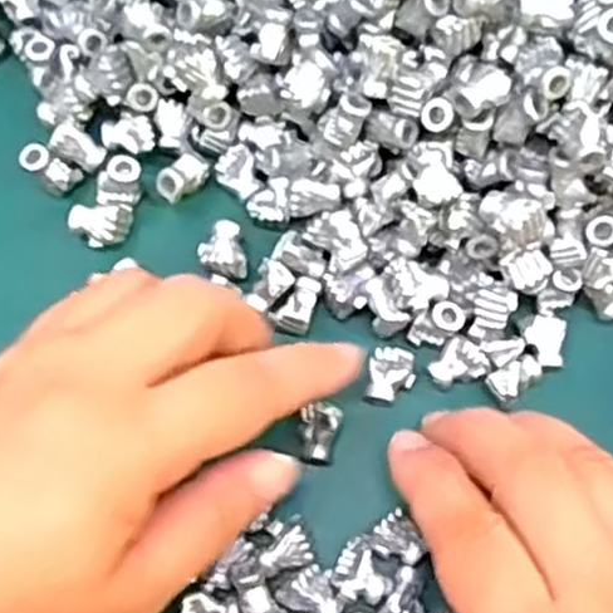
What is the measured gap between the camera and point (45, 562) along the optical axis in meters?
0.212

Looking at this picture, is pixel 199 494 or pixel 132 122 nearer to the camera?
pixel 199 494

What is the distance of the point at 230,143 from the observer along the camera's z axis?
0.997 feet

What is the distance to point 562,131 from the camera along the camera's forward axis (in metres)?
0.260

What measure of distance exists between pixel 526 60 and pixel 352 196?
6.7 cm

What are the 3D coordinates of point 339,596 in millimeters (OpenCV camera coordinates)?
(10, 83, 262)

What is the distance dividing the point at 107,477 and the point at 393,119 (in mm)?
136

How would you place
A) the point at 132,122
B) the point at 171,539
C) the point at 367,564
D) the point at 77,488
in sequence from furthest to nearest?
1. the point at 132,122
2. the point at 367,564
3. the point at 171,539
4. the point at 77,488

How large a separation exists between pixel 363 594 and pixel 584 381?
0.095 m

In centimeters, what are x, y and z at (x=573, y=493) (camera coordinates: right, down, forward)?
(6.8, 4.8, 23.0)

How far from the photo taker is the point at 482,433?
9.85 inches

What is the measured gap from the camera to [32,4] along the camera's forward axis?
0.318m

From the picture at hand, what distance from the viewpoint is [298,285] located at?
0.952ft

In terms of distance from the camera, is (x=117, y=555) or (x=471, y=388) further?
(x=471, y=388)

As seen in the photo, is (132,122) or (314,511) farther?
(132,122)

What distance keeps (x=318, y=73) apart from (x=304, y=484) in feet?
0.409

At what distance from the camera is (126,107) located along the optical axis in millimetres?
309

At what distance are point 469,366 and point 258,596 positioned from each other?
9.2cm

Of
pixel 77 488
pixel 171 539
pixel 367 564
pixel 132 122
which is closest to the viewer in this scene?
pixel 77 488

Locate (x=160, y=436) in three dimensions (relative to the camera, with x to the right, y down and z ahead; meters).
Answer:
(-0.034, 0.031, 0.220)

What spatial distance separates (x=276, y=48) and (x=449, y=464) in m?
0.136

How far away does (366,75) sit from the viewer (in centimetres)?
27.1

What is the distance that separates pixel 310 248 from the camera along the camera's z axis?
0.966 ft
